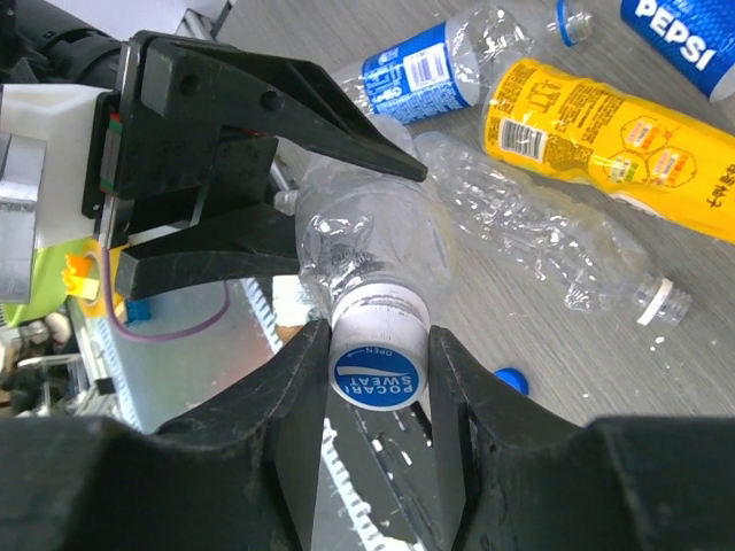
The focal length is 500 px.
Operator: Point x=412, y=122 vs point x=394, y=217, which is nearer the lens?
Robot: point x=394, y=217
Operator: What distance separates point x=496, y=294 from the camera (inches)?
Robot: 15.0
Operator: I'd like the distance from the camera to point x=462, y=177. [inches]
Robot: 13.4
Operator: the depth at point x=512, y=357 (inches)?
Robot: 14.7
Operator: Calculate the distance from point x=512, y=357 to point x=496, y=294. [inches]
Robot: 2.0
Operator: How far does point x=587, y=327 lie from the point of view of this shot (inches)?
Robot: 13.3
